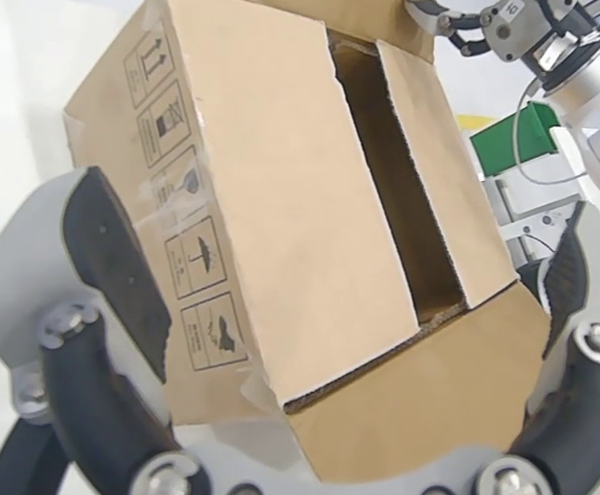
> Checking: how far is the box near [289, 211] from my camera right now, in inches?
The box near [289, 211] sits about 9.9 in away.
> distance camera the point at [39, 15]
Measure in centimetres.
About 36.2 cm from the camera.
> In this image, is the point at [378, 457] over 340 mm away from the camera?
No.
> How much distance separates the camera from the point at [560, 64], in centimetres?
Close to 33.6 cm.
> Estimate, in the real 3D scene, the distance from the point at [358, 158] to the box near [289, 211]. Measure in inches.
Looks like 2.9 in.
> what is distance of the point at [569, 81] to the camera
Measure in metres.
Roughly 0.332 m.
